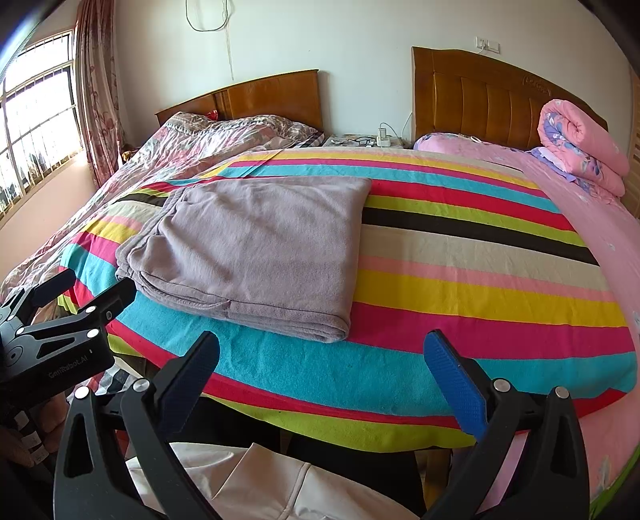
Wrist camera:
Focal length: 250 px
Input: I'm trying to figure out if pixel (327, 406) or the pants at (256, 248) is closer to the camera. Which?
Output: pixel (327, 406)
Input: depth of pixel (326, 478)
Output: 17.9 cm
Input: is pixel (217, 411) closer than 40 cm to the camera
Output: yes
